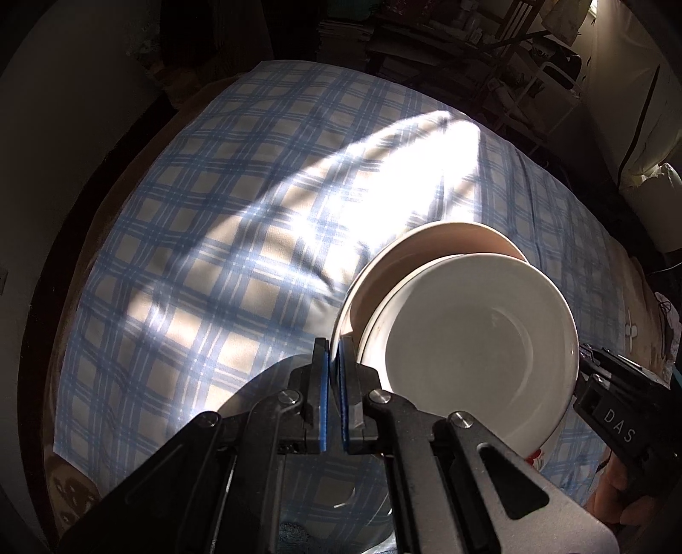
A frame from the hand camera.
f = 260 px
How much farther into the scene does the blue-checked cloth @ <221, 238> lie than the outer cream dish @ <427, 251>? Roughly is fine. 10 centimeters
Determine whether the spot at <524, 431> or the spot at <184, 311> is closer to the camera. the spot at <524, 431>
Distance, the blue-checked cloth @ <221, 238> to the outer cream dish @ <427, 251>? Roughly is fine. 18 centimeters
